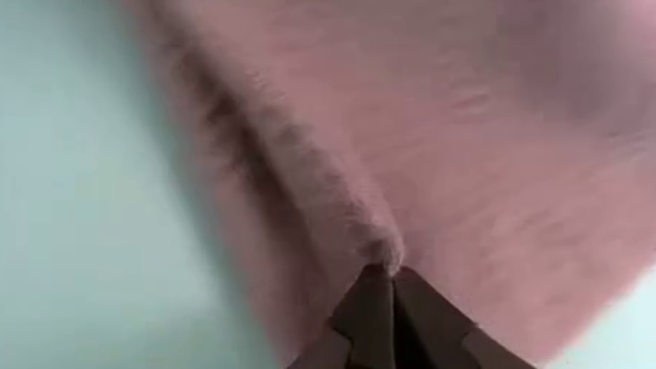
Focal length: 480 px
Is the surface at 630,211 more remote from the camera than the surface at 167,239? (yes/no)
Yes
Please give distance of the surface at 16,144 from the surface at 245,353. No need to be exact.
0.07 meters
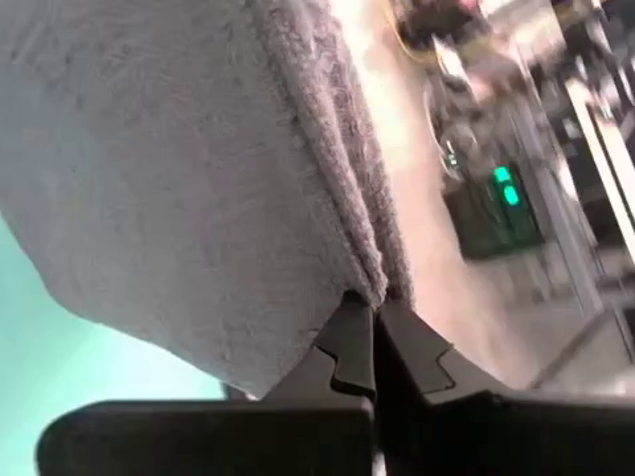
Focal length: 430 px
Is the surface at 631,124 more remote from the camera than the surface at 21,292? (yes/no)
Yes
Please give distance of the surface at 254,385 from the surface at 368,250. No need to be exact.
0.08 meters
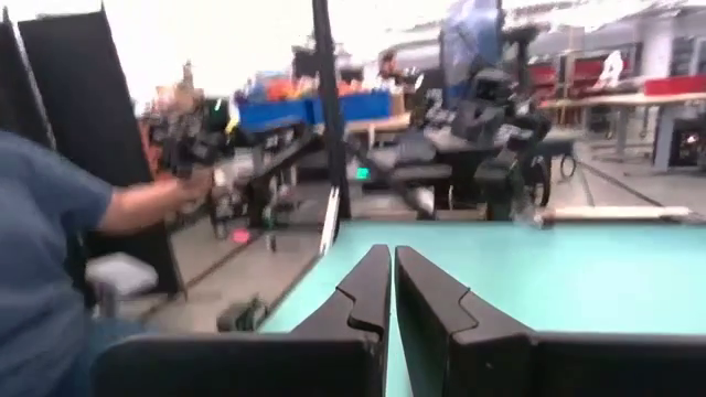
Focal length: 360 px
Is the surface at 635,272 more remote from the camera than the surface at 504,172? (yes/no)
No
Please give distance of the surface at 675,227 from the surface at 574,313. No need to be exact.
0.36 meters
